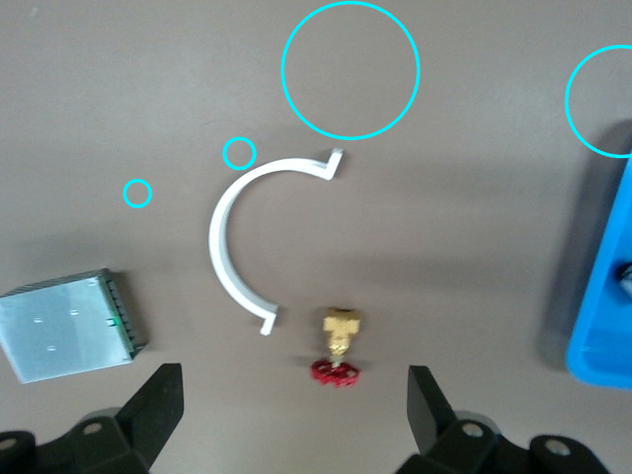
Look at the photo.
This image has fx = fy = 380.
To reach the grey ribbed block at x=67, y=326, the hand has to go left.
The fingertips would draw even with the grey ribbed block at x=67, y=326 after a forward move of 22.0 cm.
